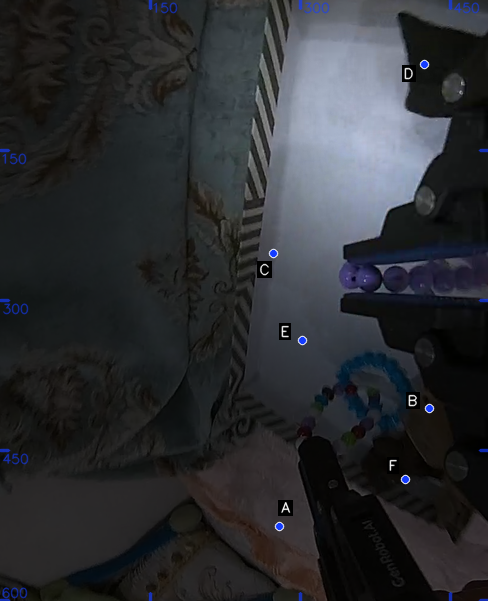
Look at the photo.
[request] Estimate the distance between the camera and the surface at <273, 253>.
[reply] 0.262 meters
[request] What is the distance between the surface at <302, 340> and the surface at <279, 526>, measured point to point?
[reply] 0.305 meters
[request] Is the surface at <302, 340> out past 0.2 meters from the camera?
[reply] yes
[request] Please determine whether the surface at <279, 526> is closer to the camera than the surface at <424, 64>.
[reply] no
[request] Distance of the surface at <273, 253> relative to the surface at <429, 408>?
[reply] 0.150 meters
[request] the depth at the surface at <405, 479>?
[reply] 0.239 meters
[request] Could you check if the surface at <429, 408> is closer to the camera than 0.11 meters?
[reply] no
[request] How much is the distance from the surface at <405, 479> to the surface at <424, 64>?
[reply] 0.274 meters
